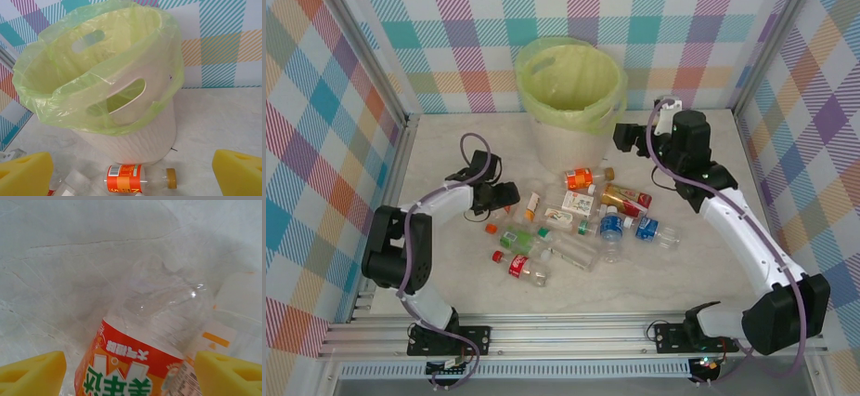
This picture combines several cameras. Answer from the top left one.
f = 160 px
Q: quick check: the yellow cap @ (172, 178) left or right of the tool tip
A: right
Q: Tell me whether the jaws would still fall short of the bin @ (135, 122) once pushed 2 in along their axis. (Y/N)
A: Y
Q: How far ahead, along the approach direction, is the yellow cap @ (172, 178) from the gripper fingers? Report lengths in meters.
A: 0.153 m
